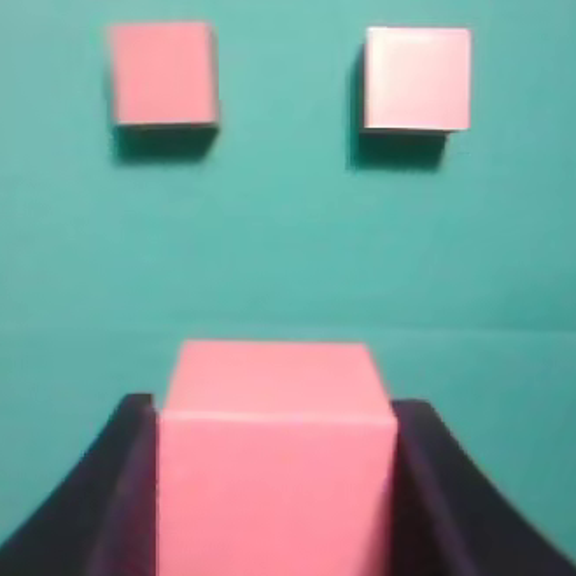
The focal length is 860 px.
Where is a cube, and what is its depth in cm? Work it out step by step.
Position in the image: (277, 431)
Opposite edges: (160, 488), (389, 492)
Span in pixels = sqrt((389 - 160)^2 + (492 - 488)^2) = 229 px
True span ≈ 2.9 cm
Distance from the camera = focal length * true span / span in pixels = 860 * 2.9 / 229 = 10.9 cm
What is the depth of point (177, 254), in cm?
29.8
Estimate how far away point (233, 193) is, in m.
0.30
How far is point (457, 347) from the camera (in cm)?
29.8
